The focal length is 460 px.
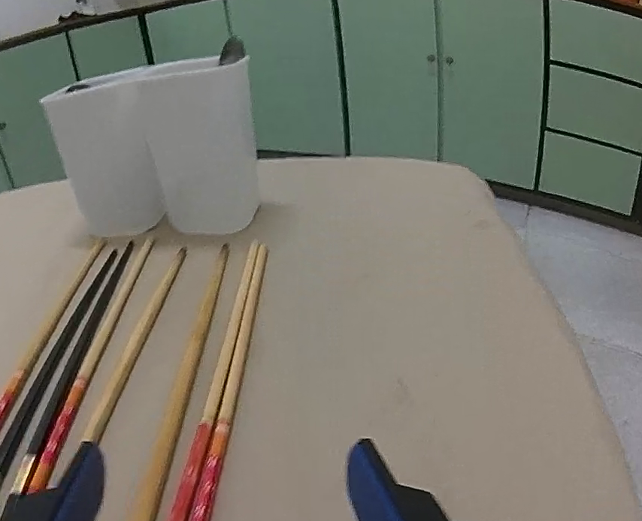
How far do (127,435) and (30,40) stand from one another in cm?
173.5

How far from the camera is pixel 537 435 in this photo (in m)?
0.167

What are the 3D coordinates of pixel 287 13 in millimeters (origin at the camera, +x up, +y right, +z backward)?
(926, -79, -1549)

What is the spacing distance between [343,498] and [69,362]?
153mm

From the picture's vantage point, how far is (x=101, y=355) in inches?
8.48

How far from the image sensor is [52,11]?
1.823 m

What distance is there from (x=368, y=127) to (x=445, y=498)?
164.0 cm

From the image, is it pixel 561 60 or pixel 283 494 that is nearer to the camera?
pixel 283 494

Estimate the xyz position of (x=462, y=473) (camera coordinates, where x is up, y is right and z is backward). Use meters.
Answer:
(-0.076, 0.056, -0.155)

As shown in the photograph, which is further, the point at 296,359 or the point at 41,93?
the point at 41,93

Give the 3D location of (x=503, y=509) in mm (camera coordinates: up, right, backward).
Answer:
(-84, 70, -140)

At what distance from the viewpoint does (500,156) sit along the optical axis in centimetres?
150.0

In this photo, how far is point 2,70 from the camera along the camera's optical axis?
48.31 inches

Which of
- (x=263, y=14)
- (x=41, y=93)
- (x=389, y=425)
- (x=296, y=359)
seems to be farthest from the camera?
(x=263, y=14)

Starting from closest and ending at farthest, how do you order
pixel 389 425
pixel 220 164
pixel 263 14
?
pixel 389 425
pixel 220 164
pixel 263 14

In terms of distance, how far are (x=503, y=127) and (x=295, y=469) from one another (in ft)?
5.010

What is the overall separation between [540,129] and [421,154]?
0.453 metres

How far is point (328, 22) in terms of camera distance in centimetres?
151.0

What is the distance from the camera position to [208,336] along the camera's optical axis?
22.7 centimetres

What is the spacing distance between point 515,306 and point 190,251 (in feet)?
0.678

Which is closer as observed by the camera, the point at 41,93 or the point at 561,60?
the point at 561,60

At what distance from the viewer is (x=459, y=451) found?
16.3 centimetres

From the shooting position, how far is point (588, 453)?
15.7 centimetres
